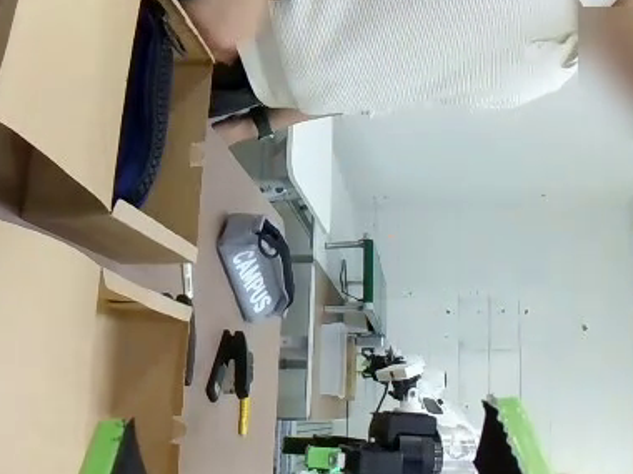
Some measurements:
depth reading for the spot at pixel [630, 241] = 342 cm
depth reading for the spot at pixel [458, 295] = 361 cm
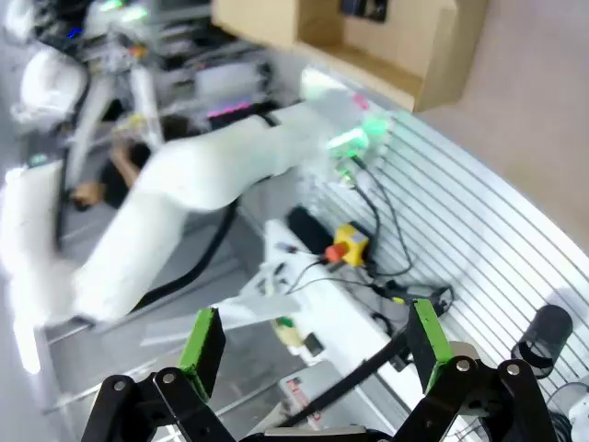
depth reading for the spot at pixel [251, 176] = 53 cm
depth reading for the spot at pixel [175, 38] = 202 cm
